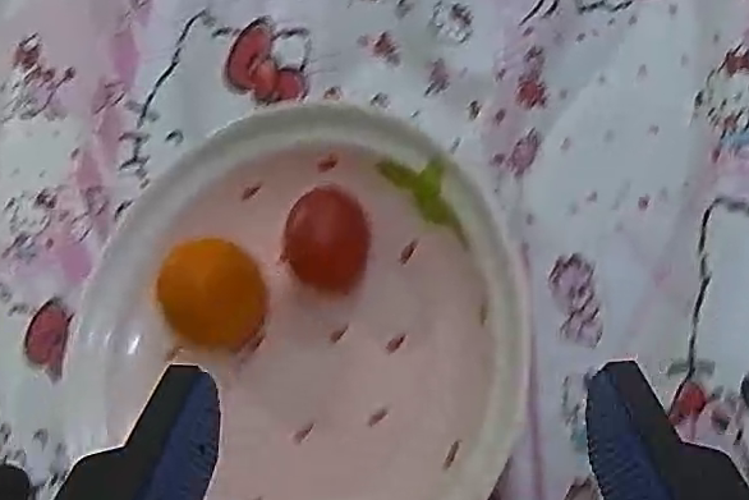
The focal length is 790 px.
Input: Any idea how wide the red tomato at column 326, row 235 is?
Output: 3.2 centimeters
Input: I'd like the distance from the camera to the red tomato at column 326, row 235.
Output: 28.2 centimeters
